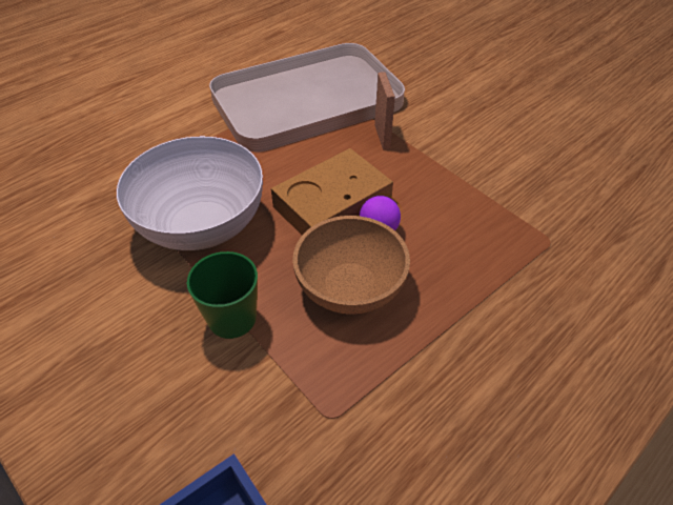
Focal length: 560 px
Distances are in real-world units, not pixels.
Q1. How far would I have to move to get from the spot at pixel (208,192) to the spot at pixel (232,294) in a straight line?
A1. 148 millimeters

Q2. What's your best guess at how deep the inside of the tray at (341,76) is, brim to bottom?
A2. 19 millimeters

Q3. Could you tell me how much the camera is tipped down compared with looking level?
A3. 49 deg

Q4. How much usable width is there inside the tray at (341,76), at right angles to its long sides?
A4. 152 millimeters

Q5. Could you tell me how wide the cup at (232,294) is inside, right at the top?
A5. 56 millimeters

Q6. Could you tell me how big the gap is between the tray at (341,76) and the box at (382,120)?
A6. 14 millimeters

